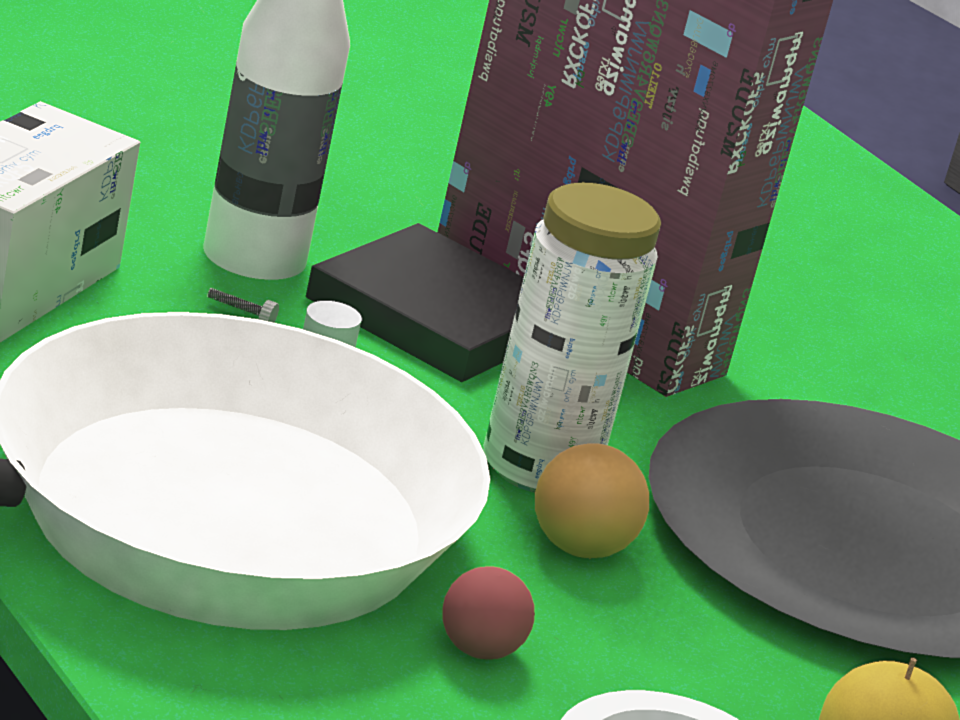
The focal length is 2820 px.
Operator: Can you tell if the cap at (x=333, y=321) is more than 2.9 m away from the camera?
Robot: no
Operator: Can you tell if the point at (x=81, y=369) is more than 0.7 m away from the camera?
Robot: yes
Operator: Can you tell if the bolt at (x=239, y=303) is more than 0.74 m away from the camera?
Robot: yes
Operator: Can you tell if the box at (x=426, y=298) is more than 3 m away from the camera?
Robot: no
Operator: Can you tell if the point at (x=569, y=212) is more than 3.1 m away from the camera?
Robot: no
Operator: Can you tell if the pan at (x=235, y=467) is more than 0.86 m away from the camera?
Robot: yes
